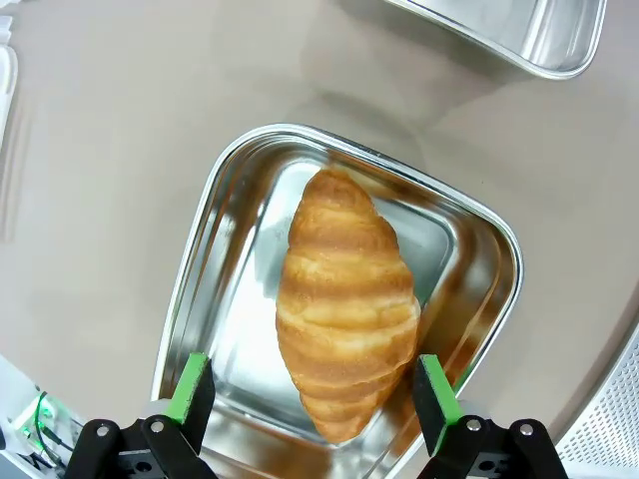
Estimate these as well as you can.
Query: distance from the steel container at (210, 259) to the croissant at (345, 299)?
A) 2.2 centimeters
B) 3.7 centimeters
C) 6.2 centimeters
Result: C
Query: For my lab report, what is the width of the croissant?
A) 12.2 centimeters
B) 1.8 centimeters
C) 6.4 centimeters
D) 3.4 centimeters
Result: C
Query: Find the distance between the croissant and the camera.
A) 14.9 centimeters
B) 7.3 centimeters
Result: A
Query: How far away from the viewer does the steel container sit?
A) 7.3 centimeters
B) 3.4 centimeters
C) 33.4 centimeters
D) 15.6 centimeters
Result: D
